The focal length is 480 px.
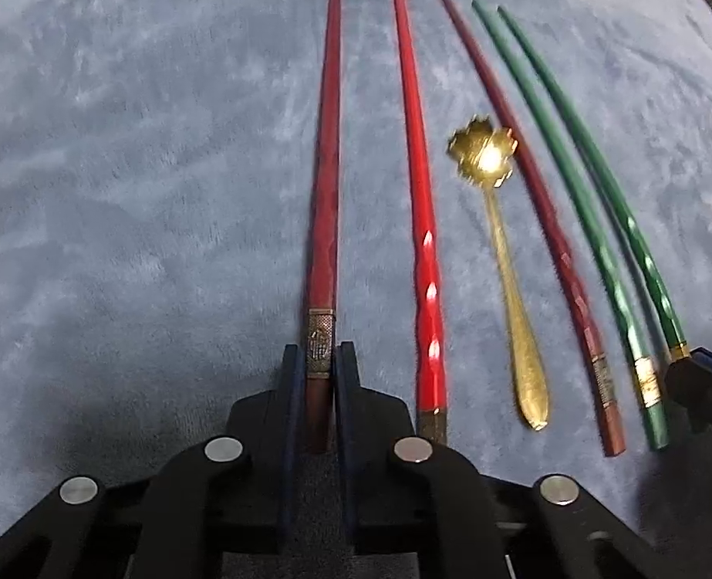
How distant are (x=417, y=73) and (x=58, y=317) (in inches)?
6.85

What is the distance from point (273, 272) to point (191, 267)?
0.027 meters

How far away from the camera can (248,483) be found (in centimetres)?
7.3

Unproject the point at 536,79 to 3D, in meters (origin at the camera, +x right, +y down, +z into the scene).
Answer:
(0.094, -0.103, 0.212)

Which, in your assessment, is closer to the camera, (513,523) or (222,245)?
(513,523)

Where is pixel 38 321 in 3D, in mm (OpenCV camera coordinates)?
(-101, 13, 128)

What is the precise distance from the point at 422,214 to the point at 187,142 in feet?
0.293

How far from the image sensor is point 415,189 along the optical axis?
0.171m

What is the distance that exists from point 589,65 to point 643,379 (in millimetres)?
177

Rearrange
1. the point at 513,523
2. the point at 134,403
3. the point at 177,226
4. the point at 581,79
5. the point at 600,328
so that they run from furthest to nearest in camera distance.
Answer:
the point at 581,79 > the point at 600,328 > the point at 177,226 > the point at 134,403 > the point at 513,523

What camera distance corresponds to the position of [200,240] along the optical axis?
0.489 ft

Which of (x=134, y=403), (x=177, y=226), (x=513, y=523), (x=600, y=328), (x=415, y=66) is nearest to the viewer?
(x=513, y=523)

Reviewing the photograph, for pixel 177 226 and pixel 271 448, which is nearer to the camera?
pixel 271 448

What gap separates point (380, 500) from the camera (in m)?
0.072

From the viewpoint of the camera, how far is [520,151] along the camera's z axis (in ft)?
0.621

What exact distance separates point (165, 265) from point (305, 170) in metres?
0.060

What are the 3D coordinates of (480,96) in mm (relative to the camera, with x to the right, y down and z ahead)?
(58, -85, 198)

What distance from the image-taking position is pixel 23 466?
11.3cm

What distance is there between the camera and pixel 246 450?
0.251ft

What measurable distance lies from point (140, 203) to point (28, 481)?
10.1 cm

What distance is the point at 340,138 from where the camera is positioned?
0.569 ft

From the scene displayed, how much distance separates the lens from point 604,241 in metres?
0.184

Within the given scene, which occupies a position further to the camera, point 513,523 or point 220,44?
point 220,44
